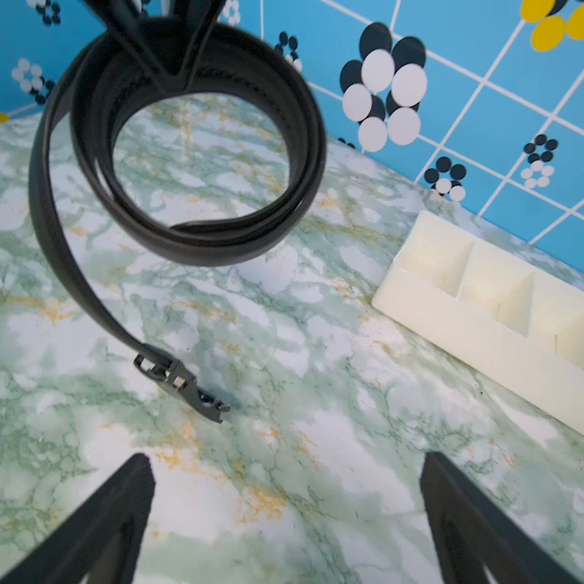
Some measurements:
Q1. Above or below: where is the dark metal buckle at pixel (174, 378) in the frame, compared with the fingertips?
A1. Above.

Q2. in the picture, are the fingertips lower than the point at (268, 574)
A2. No.

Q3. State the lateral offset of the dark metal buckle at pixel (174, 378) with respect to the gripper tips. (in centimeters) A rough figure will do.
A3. Left by 8 centimeters.

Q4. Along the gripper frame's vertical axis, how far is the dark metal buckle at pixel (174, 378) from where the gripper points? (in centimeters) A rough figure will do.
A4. Down by 8 centimeters.

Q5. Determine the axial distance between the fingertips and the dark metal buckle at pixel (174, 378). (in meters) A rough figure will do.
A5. 0.13 meters.

